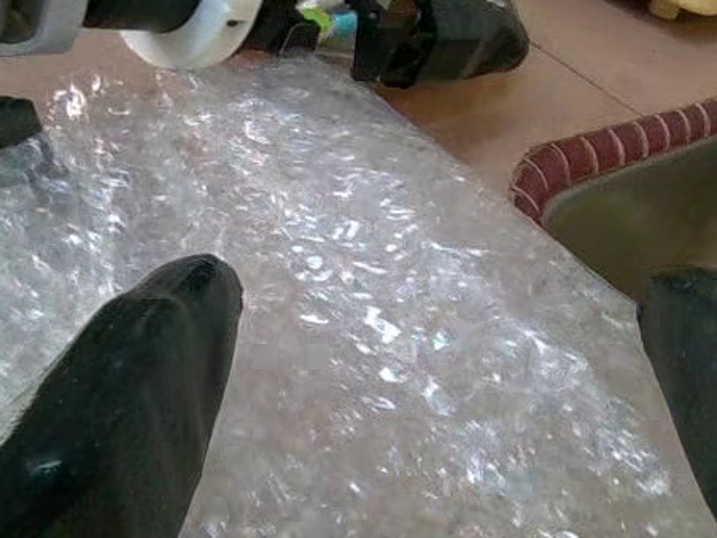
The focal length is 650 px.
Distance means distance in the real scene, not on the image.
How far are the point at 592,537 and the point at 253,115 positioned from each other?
12.2 centimetres

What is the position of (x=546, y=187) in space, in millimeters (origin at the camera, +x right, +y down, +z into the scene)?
(72, -31, 238)

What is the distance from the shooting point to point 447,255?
0.426 feet

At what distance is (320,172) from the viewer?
0.486 feet

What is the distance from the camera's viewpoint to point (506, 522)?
0.101 m

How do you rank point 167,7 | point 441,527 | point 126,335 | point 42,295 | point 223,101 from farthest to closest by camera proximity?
1. point 223,101
2. point 167,7
3. point 42,295
4. point 441,527
5. point 126,335

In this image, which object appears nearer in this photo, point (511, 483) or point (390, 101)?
point (511, 483)

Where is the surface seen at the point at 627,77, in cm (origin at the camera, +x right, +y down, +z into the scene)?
(13.8, -9.8, 31.4)

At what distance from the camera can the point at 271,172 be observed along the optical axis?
0.149m

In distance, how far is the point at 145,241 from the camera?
0.136 m

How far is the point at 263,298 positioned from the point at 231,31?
7.0 centimetres

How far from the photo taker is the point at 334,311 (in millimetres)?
122

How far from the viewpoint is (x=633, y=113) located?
28.8 cm

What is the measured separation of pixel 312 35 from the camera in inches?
7.59

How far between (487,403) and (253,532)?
1.71 inches

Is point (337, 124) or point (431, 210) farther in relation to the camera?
point (337, 124)

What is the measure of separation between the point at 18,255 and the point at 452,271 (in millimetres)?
88

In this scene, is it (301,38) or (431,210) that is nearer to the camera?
(431,210)

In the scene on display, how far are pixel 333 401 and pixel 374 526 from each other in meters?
0.021

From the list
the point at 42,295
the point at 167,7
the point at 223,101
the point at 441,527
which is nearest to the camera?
the point at 441,527

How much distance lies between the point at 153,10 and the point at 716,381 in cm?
13.5

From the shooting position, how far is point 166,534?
7.7 cm

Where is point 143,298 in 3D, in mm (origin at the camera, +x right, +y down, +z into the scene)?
(-26, 4, 79)
